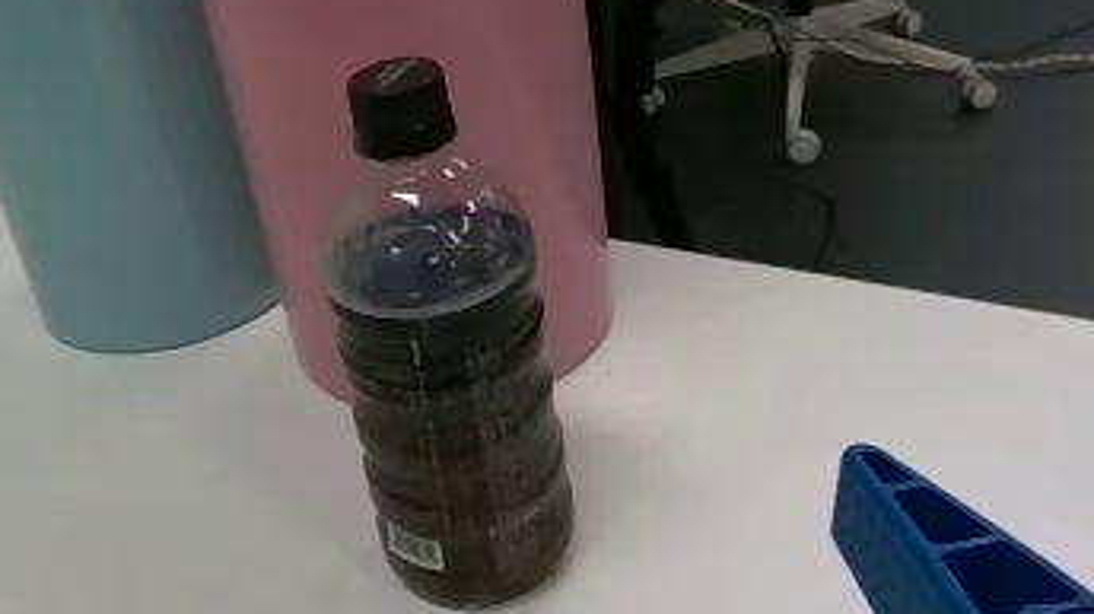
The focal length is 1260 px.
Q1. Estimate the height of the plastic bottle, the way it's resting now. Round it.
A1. It stands 18 cm high.

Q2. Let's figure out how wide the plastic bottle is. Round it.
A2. The plastic bottle: about 6 cm.

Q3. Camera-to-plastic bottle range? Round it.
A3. Somewhere near 37 cm.

